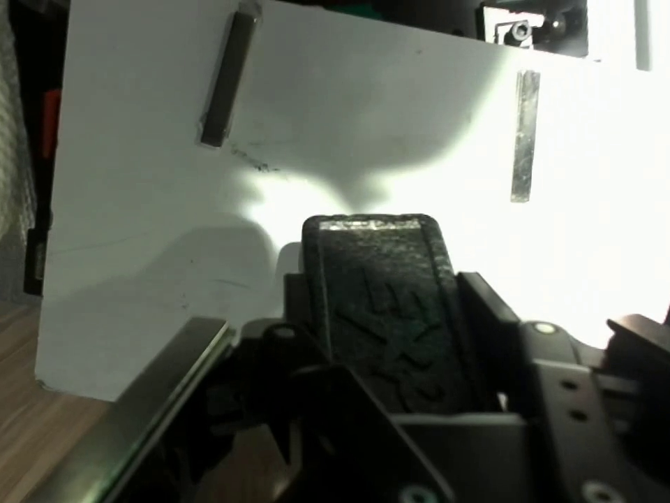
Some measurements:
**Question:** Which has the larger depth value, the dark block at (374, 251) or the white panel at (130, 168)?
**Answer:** The white panel.

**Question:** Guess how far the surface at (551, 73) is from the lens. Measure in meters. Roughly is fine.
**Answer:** 0.24 meters.

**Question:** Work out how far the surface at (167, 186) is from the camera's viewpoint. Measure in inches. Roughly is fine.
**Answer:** 9 inches.

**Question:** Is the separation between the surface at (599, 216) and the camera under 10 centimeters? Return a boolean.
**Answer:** False

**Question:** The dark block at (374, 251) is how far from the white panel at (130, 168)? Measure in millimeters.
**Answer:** 133 millimeters.

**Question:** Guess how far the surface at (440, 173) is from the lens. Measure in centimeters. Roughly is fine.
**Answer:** 24 centimeters.

